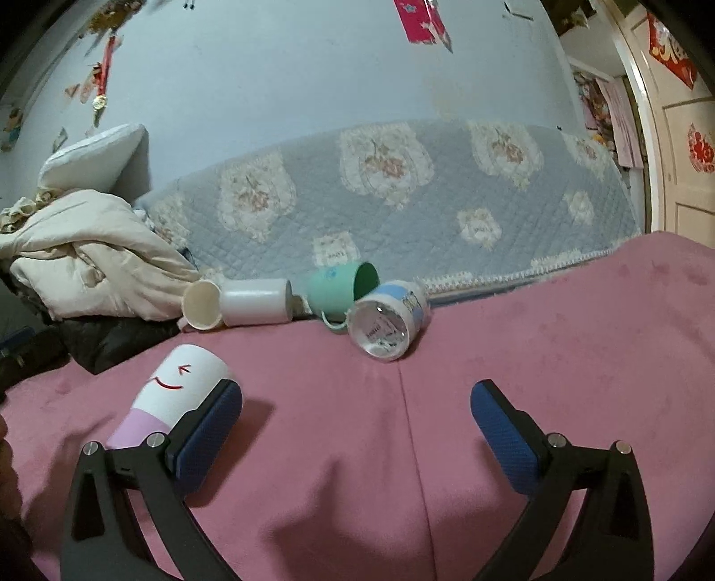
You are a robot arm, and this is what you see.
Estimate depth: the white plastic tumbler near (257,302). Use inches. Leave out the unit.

16.2

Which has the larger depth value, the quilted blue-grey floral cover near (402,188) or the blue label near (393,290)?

quilted blue-grey floral cover

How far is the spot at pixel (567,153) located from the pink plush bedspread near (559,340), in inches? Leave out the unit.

22.3

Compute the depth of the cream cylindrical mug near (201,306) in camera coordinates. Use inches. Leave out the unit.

16.5

